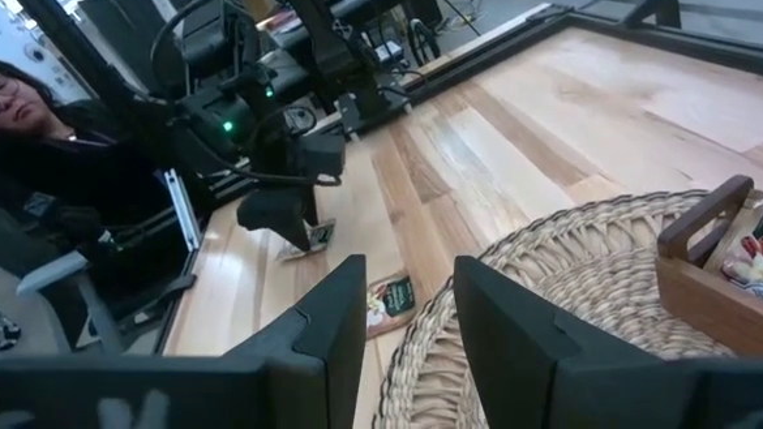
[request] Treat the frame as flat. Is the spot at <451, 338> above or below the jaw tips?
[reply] below
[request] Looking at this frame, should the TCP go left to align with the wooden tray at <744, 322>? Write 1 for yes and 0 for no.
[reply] 0
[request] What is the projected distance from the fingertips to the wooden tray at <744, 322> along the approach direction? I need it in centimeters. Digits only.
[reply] 8.9
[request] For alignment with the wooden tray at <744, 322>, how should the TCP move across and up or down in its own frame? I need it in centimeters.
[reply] 18.8 to the right, then 8.5 down
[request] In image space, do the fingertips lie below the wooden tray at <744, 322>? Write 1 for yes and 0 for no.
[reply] 0
